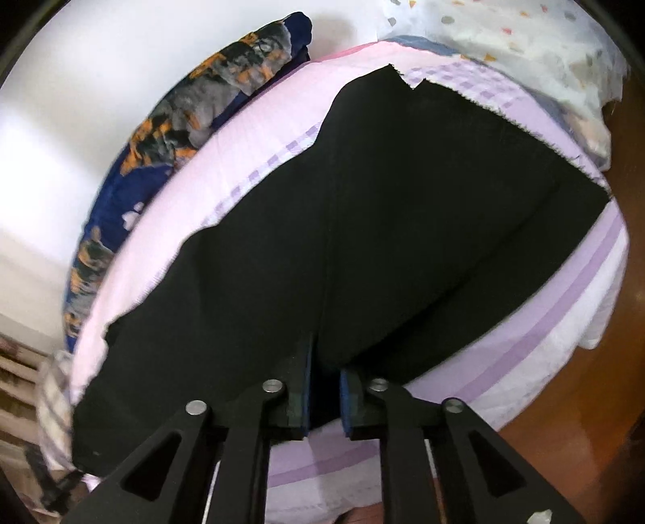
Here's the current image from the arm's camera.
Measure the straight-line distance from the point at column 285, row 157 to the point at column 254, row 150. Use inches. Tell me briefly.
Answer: Around 2.7 inches.
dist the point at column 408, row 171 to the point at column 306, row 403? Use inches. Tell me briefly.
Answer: About 5.3 inches, straight-line.
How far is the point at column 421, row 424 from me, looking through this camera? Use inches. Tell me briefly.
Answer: The depth is 2.5 inches.
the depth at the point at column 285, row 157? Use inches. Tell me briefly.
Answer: Around 9.1 inches.
